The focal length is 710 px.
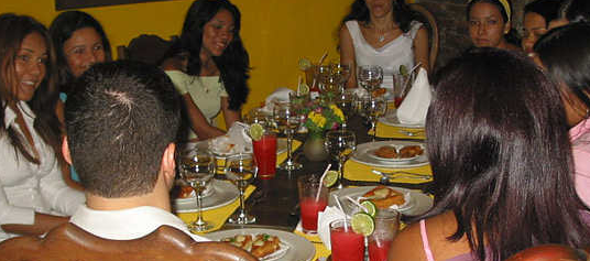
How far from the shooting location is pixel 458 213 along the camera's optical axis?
1289 mm

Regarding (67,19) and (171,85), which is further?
(67,19)

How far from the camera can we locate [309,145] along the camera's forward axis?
251 centimetres

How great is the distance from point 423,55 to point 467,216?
320 centimetres

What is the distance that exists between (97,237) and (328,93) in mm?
2104

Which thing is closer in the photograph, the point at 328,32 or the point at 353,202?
the point at 353,202

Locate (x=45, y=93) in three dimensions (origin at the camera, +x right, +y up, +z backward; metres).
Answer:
(-0.90, 0.14, -2.55)

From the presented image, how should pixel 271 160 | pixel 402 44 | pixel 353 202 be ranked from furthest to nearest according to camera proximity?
pixel 402 44
pixel 271 160
pixel 353 202

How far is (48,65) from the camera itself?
2524 millimetres

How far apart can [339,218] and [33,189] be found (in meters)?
1.24

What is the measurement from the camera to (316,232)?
6.16 feet

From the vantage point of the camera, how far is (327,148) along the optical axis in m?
2.25

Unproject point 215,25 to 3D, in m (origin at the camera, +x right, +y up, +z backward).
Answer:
(-0.39, 0.51, -3.49)

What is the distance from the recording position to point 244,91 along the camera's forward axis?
12.4ft

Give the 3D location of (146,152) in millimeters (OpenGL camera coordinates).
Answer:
(-258, -38, -1235)

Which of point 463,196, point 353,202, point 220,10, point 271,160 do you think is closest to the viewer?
point 463,196

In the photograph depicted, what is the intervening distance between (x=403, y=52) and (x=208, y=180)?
8.62 ft

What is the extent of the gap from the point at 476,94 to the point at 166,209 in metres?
0.59

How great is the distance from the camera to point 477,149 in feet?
4.17

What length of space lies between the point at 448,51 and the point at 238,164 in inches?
133

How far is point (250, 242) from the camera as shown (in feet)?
5.70

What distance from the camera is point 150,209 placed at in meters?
1.17

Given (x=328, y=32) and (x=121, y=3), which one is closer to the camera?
(x=121, y=3)
